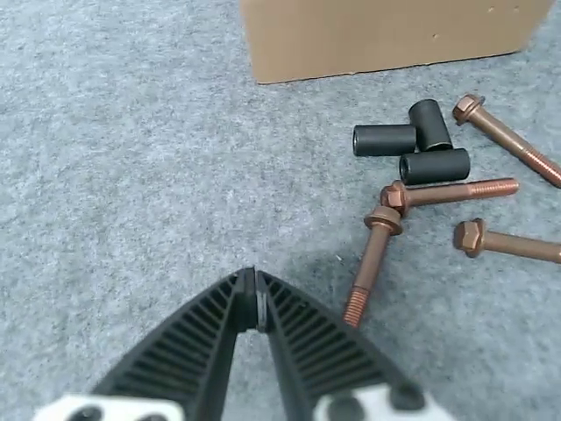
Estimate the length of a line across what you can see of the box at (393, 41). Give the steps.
Real span ≈ 18.5 cm
Edge pixels: (248, 41), (527, 41)
Span in the image = 527 - 248 = 279 px
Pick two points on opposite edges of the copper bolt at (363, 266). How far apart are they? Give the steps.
Real span ≈ 5.6 cm
Edge pixels: (345, 307), (390, 208)
Span in the image = √((390 - 345)² + (307 - 208)²) = 109 px
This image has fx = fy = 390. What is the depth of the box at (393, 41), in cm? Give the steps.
Distance from the camera = focal length × real span / span in the image = 390 × 18.5 / 279 = 25.9 cm
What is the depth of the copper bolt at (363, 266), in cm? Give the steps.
Distance from the camera = focal length × real span / span in the image = 390 × 5.6 / 109 = 20.0 cm
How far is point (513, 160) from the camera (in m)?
0.235
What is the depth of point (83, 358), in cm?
19.9
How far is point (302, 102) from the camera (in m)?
0.269
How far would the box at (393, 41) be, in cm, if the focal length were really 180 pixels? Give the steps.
Distance from the camera = focal length × real span / span in the image = 180 × 18.5 / 279 = 11.9 cm
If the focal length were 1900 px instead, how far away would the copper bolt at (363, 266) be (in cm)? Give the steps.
Distance from the camera = focal length × real span / span in the image = 1900 × 5.6 / 109 = 97.6 cm
